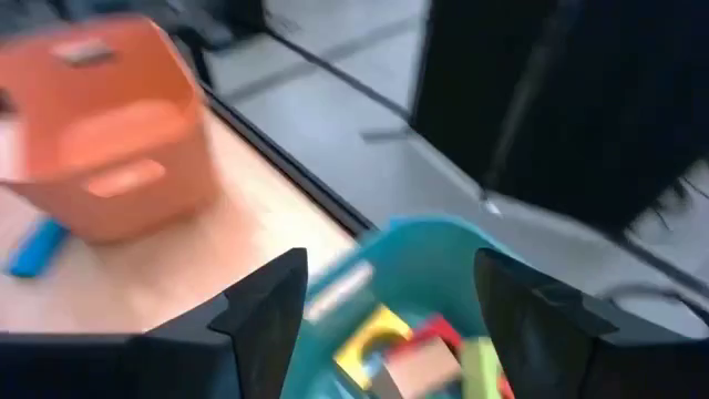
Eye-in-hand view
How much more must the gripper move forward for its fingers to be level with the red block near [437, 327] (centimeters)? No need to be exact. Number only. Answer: 14
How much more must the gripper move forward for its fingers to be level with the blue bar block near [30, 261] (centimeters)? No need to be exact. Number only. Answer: 21
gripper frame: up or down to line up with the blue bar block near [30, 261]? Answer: down
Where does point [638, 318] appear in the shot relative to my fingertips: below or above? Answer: below
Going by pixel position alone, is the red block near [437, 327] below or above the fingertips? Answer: below
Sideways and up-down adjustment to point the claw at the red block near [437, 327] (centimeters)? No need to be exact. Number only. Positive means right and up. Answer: [+5, -14]
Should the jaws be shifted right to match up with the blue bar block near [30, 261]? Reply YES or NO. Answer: NO
